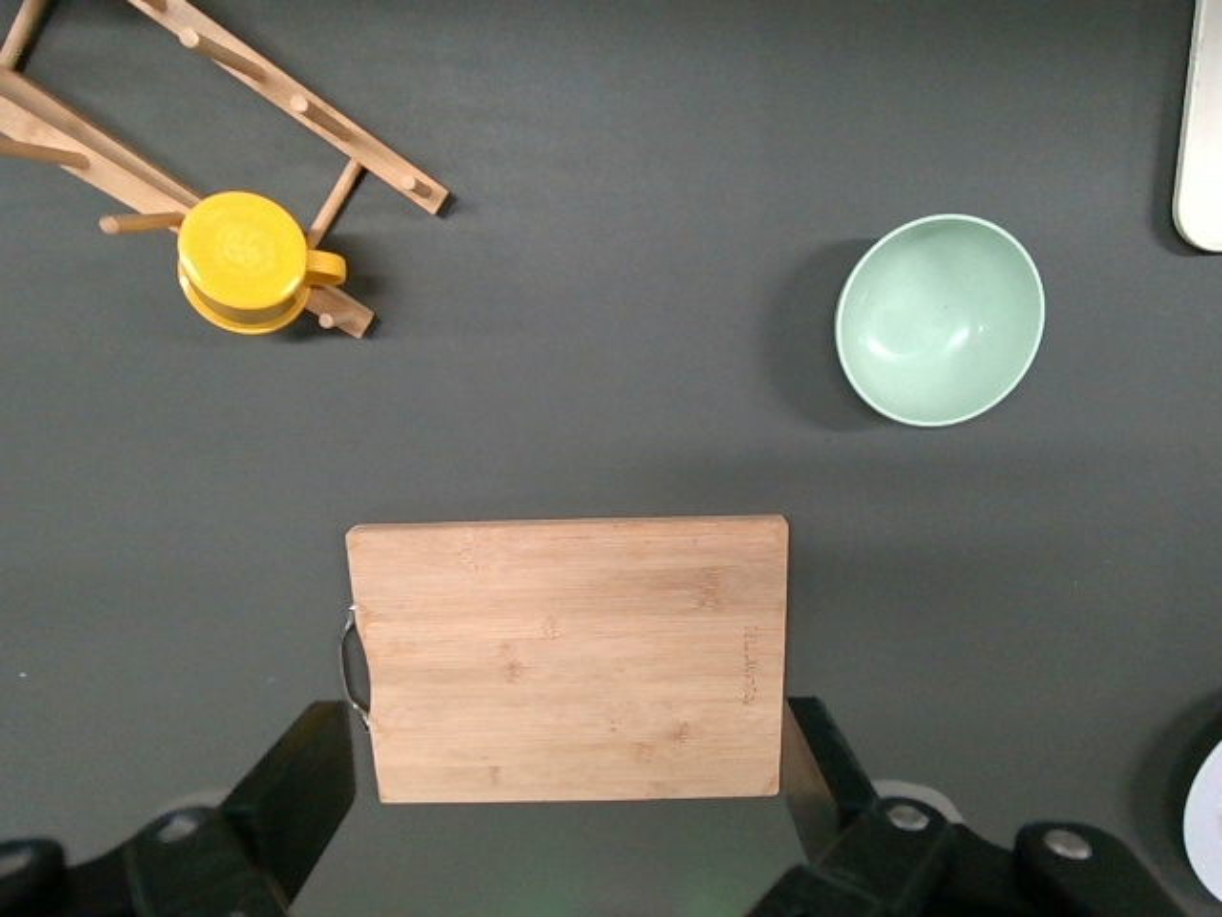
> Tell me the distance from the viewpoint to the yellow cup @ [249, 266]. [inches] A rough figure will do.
Its depth is about 16 in.
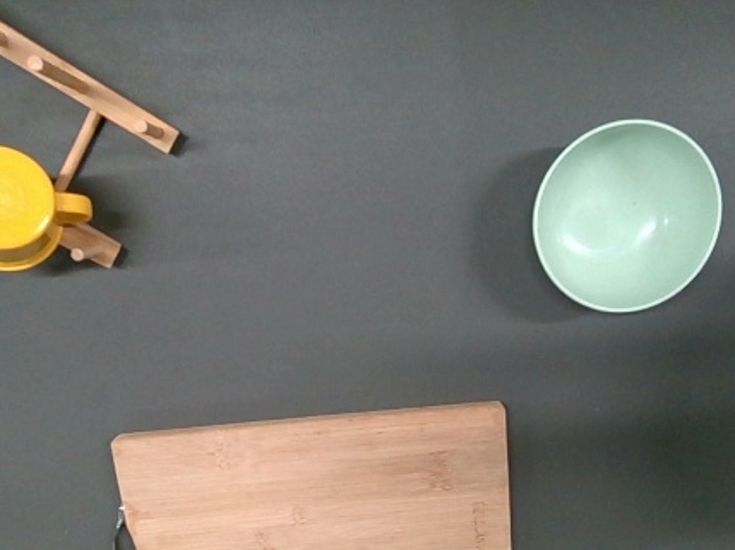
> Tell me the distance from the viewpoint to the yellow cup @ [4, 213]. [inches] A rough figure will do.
Its depth is about 17 in.
